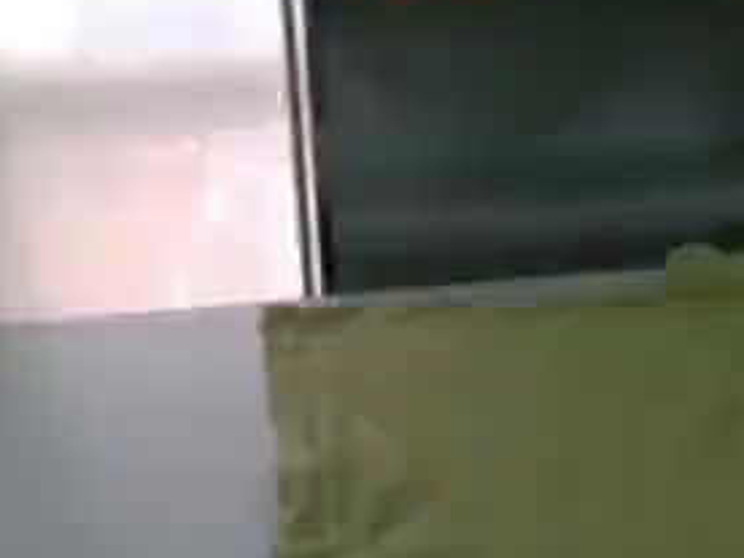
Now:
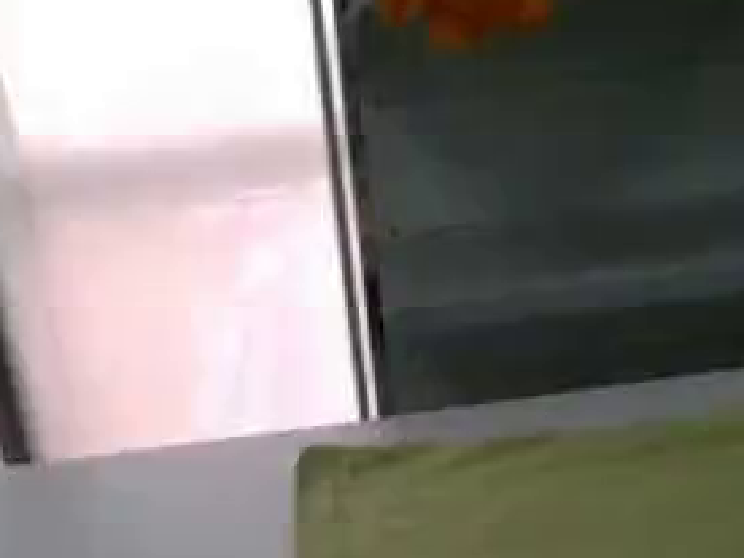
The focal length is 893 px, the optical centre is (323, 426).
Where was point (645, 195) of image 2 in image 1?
[578, 142]
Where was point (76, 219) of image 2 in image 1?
[40, 135]
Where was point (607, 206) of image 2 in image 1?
[543, 150]
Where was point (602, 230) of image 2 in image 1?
[536, 171]
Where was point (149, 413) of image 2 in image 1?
hidden
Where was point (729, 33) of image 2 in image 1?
out of view
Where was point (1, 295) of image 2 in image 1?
out of view
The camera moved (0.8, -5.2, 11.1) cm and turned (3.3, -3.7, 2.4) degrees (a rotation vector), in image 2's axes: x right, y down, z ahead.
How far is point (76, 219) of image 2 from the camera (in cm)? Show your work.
In image 1: (40, 135)
Lens distortion: small
Without the rotation = (40, 135) rotated by (-3.3, 3.7, -2.4) degrees = (96, 206)
Shift in x = 96 − 76 = 20 px
Pixels from centre = 96 − 323 = -227 px
Depth = (focal length × move right − pixels from centre × move ahead) ÷ shift = (893 × 0.8 − (-227) × 11.1) ÷ 20 = (714.4 − (-2519.7)) ÷ 20 = 3234.1 ÷ 20 = 161.7 cm
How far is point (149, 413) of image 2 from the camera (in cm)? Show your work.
In image 1: hidden, so can't triangulate
Estimated depth ≈ 173.3 cm
